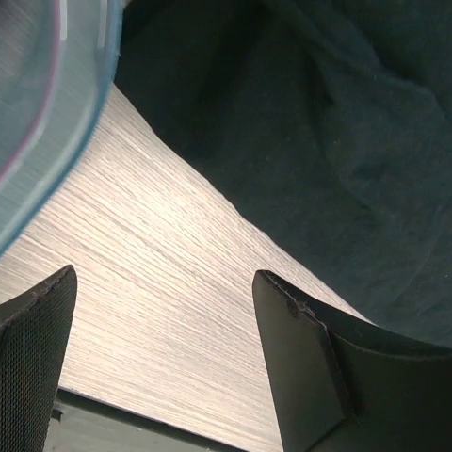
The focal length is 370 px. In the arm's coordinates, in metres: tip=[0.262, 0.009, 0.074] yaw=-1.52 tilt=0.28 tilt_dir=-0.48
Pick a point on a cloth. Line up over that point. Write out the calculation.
Cloth: at (327, 113)
Where the gripper would land: (151, 191)
Error right in the image: about 0.088 m
Error up in the image: about 0.041 m
Image right, in the arm's axes = (cos(yaw), sin(yaw)) = (cos(-1.52), sin(-1.52)) = (0.051, -0.999)
Image up, in the arm's axes = (-sin(yaw), cos(yaw)) = (0.999, 0.051)
Move = error right * image right + error up * image up = 0.088 * (0.051, -0.999) + 0.041 * (0.999, 0.051) = (0.045, -0.086) m
Target = tip + move = (0.262, 0.009) + (0.045, -0.086) = (0.307, -0.077) m
Distance to move = sqrt(0.045^2 + (-0.086)^2) = 0.097 m
Already lined up (within 0.02 m)? 0.097 >= 0.02, so no
